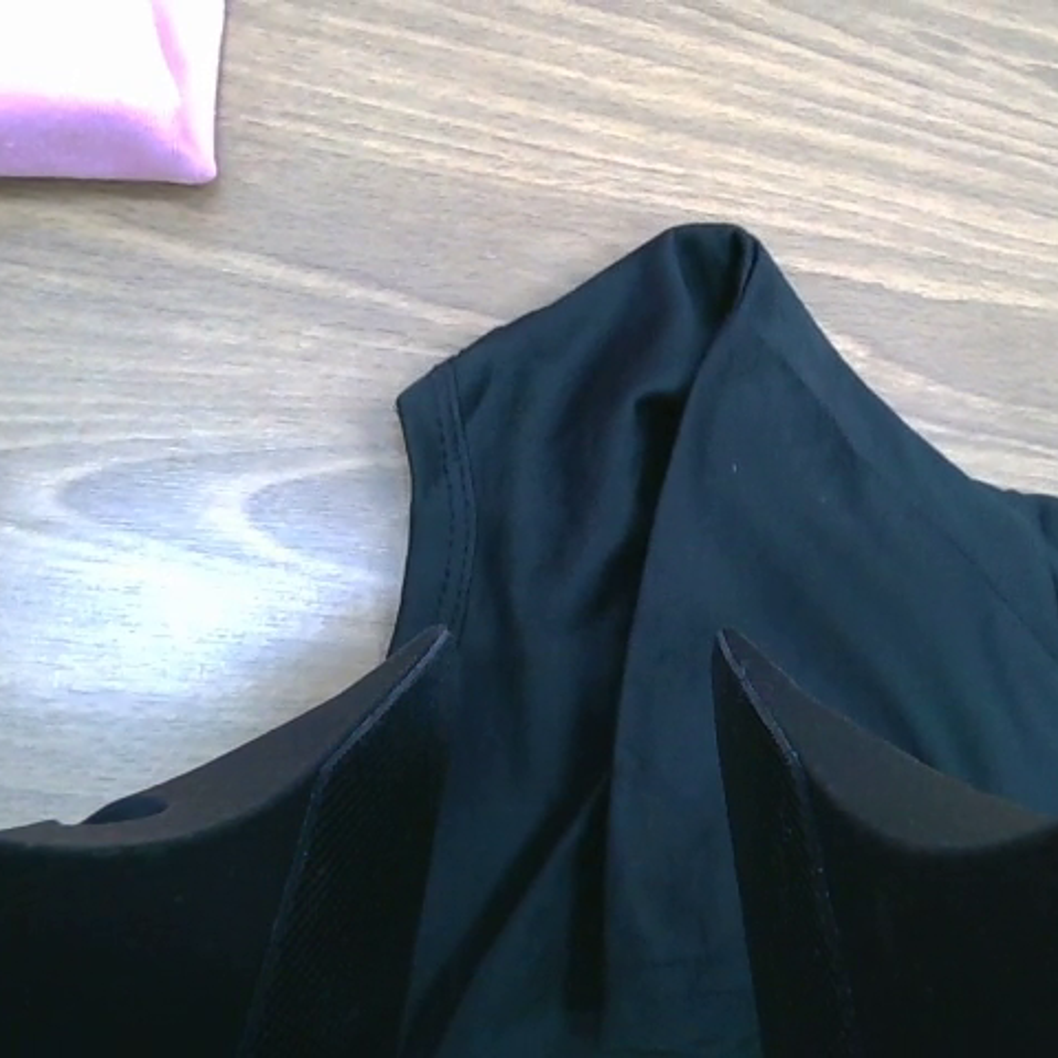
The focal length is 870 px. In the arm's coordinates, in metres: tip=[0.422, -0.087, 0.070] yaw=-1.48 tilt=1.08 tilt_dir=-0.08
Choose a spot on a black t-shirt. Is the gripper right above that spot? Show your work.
Black t-shirt: pixel (651, 463)
Where the gripper would land: (518, 660)
Offset right in the image ≈ 0.032 m
Offset up in the image ≈ 0.048 m
Image right, in the arm's axes = (cos(yaw), sin(yaw)) = (cos(-1.48), sin(-1.48)) = (0.091, -0.996)
Image up, in the arm's axes = (-sin(yaw), cos(yaw)) = (0.996, 0.091)
Move = offset right × image right + offset up × image up = 0.032 × (0.091, -0.996) + 0.048 × (0.996, 0.091) = (0.051, -0.028) m
Target = tip + move = (0.422, -0.087) + (0.051, -0.028) = (0.473, -0.115) m
Distance to move = √(0.051² + (-0.028)²) = 0.058 m
Lined up (within 0.02 m)? 0.058 ≥ 0.02, so no
